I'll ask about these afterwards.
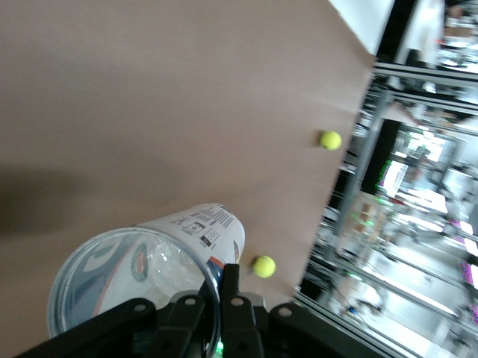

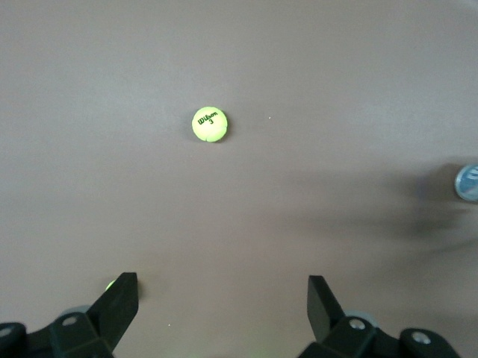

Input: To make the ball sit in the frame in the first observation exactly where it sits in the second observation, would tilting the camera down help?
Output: yes
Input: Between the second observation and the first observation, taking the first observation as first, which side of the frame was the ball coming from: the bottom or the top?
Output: the bottom
